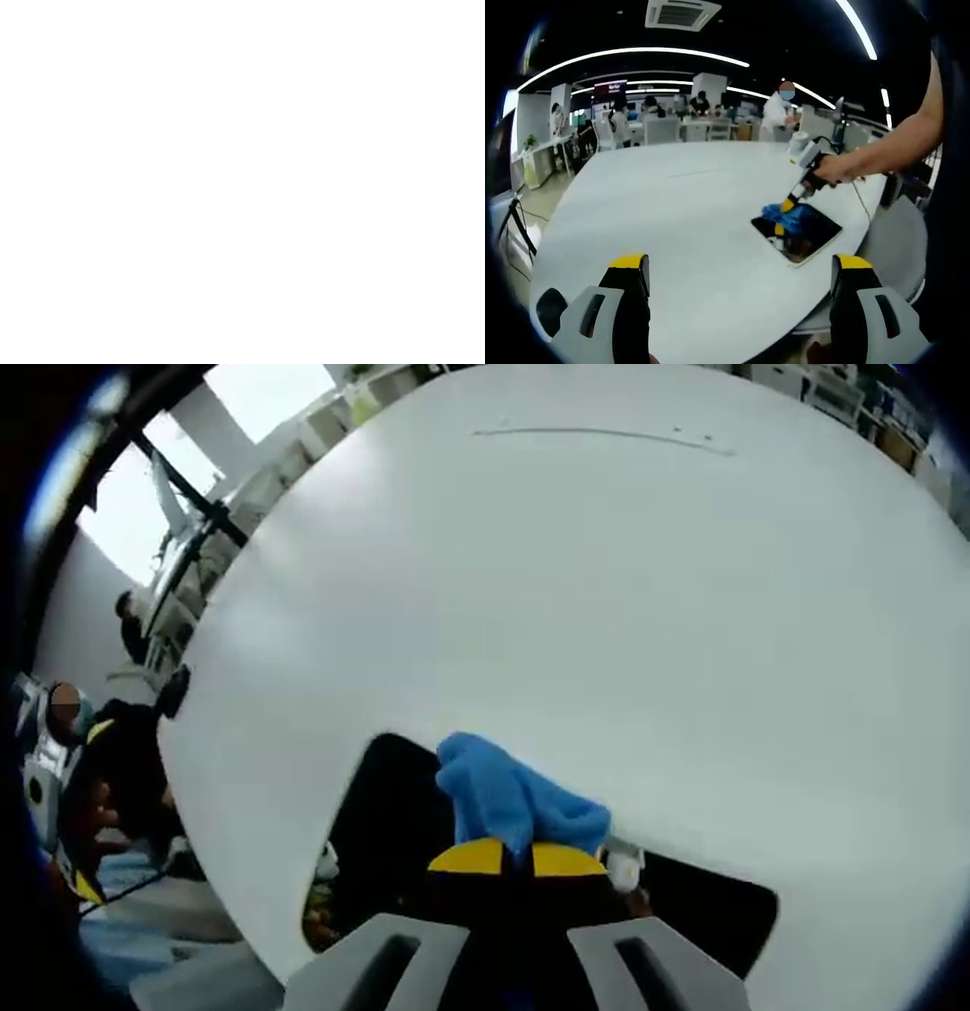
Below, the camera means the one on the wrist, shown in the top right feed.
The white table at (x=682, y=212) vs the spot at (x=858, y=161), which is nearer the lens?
spot at (x=858, y=161)
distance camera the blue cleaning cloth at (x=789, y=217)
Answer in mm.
382
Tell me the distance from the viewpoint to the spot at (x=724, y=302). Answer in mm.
199
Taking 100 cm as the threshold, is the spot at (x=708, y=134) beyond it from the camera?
Yes
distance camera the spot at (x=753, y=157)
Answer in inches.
38.6
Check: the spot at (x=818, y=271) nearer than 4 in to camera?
No
